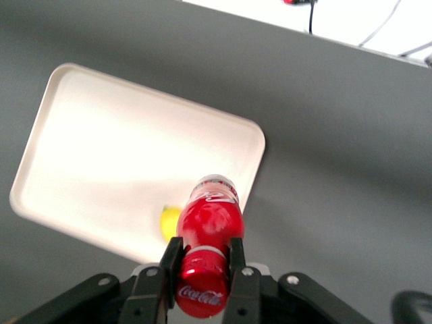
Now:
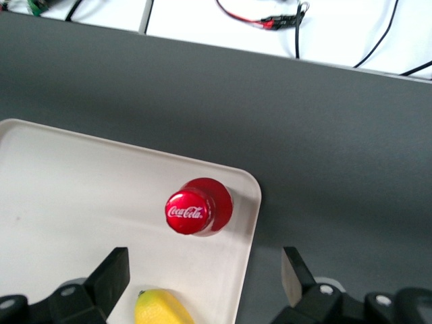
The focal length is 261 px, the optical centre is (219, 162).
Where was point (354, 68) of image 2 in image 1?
[358, 47]
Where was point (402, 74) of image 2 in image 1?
[399, 55]
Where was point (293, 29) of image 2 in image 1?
[309, 5]
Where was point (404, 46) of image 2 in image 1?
[406, 30]
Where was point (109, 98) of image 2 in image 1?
[147, 54]
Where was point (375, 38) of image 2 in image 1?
[382, 20]
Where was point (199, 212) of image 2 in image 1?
moved
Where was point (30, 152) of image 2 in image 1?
[81, 94]
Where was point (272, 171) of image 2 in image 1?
[276, 127]
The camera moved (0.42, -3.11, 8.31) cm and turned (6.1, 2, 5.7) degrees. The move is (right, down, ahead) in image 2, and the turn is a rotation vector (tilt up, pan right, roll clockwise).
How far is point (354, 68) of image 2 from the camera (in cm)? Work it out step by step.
In image 1: (358, 47)
Lens distortion: small
With the camera's turn undone = (358, 47) rotated by (-6.1, -2, -5.7) degrees = (331, 69)
Parallax in x = 331 - 354 = -23 px
Pixels from centre = 331 - 219 = 112 px
Depth = (focal length * move right - pixels from centre * move ahead) / parallax = (261 * 0.42 - 112 * 8.31) / (-23) = (109.62 - 930.72) / (-23) = -821.1 / (-23) = 35.7 cm
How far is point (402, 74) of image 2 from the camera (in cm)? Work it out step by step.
In image 1: (399, 55)
Lens distortion: small
With the camera's turn undone = (399, 55) rotated by (-6.1, -2, -5.7) degrees = (370, 73)
Parallax in x = 370 - 402 = -32 px
Pixels from centre = 370 - 219 = 151 px
Depth = (focal length * move right - pixels from centre * move ahead) / parallax = (261 * 0.42 - 151 * 8.31) / (-32) = (109.62 - 1254.81) / (-32) = -1145.19 / (-32) = 35.8 cm
